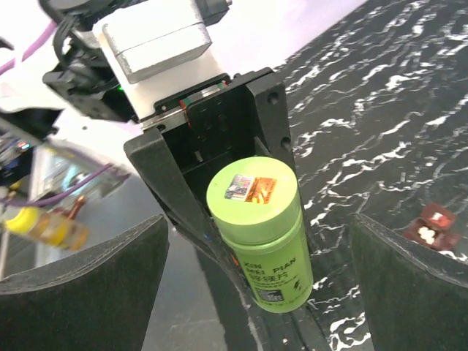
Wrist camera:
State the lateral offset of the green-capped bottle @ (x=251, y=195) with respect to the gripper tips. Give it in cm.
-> Left 0.3 centimetres
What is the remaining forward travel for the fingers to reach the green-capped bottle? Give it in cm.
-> 1.8 centimetres
